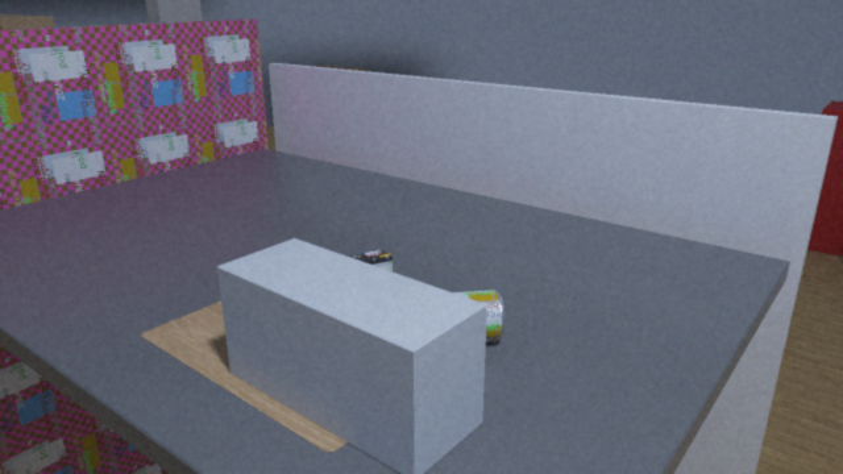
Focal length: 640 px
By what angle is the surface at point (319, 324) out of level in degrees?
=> 90 deg
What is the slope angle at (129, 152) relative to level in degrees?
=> 90 deg
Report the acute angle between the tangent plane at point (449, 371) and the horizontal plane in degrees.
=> 90 deg
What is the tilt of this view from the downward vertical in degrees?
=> 69 deg
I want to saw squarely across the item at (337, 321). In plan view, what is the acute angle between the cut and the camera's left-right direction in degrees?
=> 51 deg
